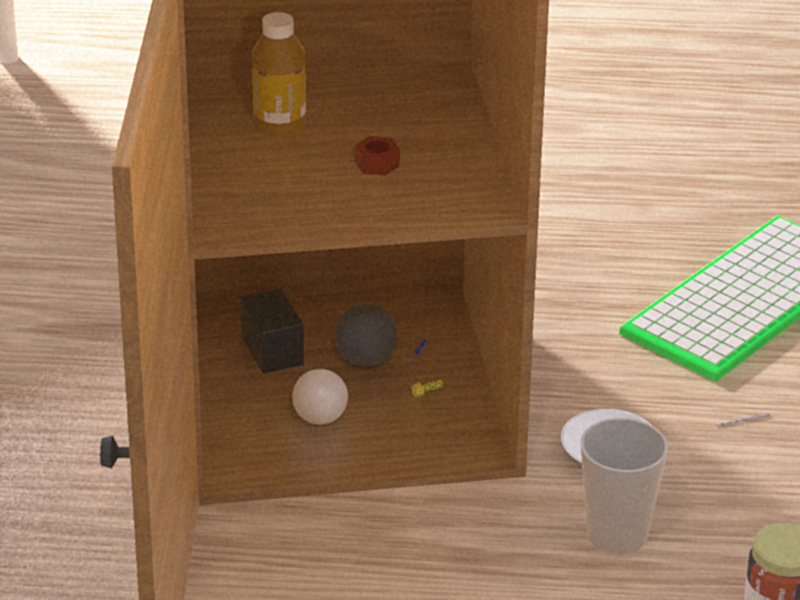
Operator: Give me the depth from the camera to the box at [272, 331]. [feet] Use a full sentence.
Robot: Seen from the camera, the box at [272, 331] lies at a depth of 8.9 feet.
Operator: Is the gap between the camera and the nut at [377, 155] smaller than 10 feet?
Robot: yes
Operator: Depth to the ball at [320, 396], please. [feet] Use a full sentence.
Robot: The camera depth at the ball at [320, 396] is 8.7 feet.
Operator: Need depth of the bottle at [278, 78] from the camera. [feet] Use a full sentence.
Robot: The z-distance from the camera to the bottle at [278, 78] is 8.3 feet.
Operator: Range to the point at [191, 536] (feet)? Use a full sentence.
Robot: From where the picture was taken, the point at [191, 536] is about 8.3 feet away.
